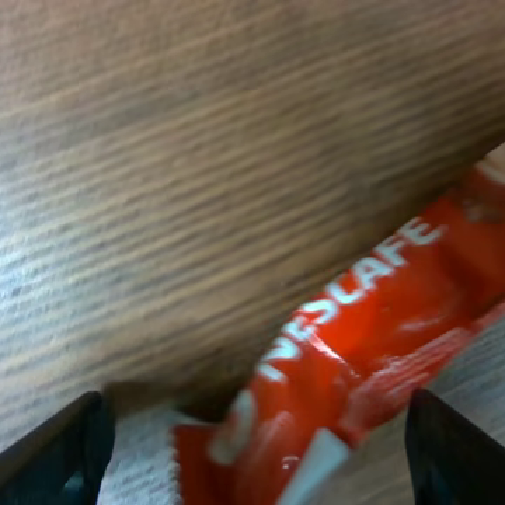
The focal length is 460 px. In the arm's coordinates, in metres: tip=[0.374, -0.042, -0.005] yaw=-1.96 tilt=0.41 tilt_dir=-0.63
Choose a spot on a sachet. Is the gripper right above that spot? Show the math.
Sachet: at (441, 282)
Spot straight below the gripper: (254, 414)
Error right in the image ≈ 0.038 m
Error up in the image ≈ 0.029 m
Image right, in the arm's axes = (cos(yaw), sin(yaw)) = (cos(-1.96), sin(-1.96)) = (-0.379, -0.925)
Image up, in the arm's axes = (-sin(yaw), cos(yaw)) = (0.925, -0.379)
Move = error right · image right + error up · image up = 0.038 · (-0.379, -0.925) + 0.029 · (0.925, -0.379) = (0.012, -0.046) m
Goal = tip + move = (0.374, -0.042) + (0.012, -0.046) = (0.386, -0.088) m
Length of the move = √(0.012² + (-0.046)²) = 0.048 m
Lined up (within 0.02 m)? 0.048 ≥ 0.02, so no
